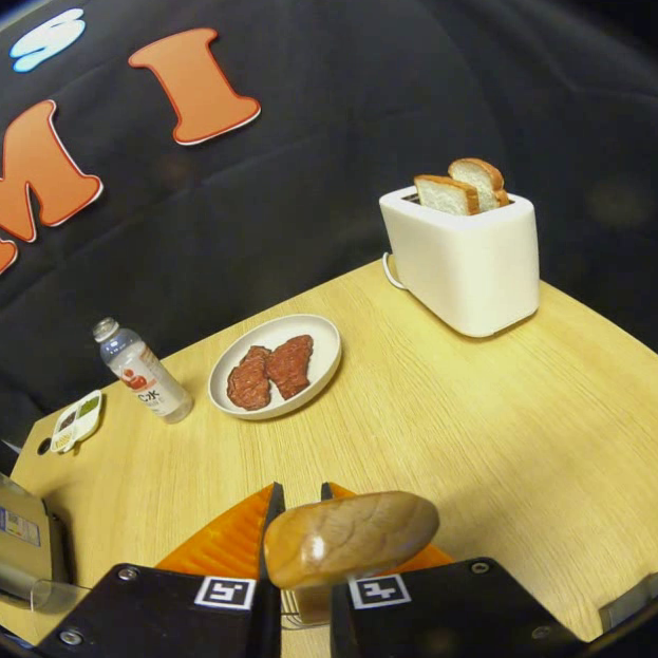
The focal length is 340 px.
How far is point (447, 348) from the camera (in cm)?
36.2
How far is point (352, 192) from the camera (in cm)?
56.5
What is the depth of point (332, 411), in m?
0.36
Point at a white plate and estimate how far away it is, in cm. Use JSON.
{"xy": [298, 324], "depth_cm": 49.9}
